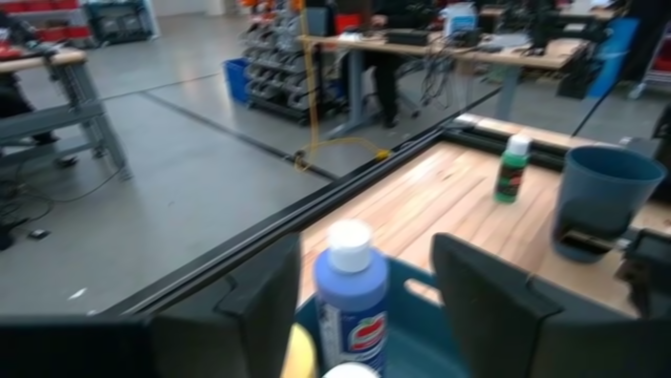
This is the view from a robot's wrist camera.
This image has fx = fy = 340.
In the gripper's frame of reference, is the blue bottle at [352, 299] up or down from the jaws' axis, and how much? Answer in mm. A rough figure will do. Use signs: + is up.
-76
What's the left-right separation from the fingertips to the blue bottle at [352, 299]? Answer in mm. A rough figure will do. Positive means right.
-2
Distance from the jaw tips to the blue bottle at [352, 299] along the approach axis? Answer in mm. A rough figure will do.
74
